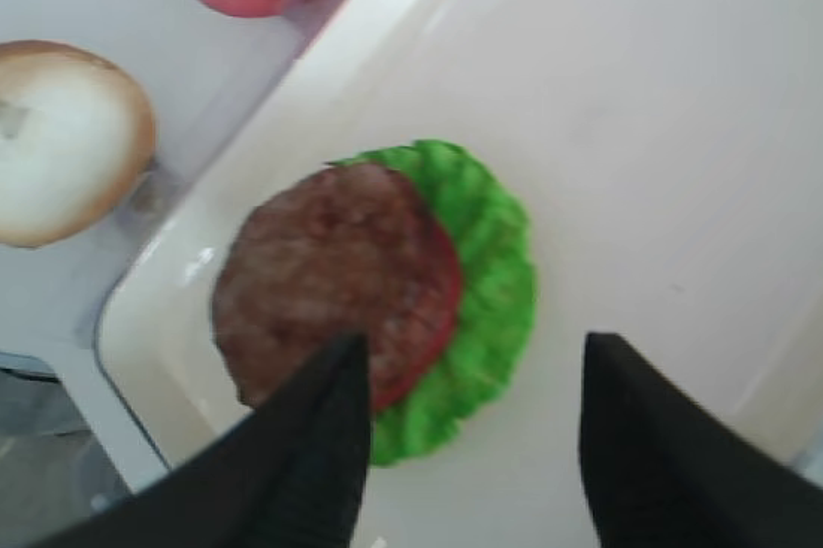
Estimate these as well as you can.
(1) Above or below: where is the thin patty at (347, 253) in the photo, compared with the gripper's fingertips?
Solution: Above.
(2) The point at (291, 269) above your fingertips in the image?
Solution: Yes.
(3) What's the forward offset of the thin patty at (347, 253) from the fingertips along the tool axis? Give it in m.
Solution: Approx. 0.122 m.
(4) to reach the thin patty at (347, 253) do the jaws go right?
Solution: No
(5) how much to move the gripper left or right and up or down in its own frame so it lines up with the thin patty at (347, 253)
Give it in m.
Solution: Left by 0.042 m; down by 0.029 m.
